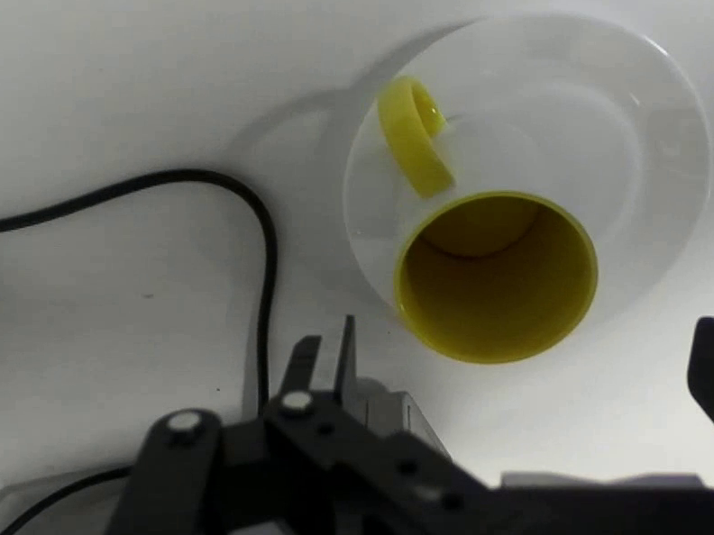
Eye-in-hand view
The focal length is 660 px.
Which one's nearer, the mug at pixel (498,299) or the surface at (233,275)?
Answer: The mug at pixel (498,299), by the look of it.
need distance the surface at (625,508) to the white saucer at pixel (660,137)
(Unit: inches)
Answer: Looks like 10.5 inches.
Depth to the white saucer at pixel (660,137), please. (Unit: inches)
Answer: Its depth is about 12.4 inches.
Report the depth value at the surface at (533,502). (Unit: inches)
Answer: Looks like 3.6 inches.
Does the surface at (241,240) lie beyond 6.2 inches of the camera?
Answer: Yes
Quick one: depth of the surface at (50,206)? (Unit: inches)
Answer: Estimated at 14.1 inches.
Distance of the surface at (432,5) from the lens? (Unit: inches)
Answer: Roughly 11.6 inches from the viewpoint.
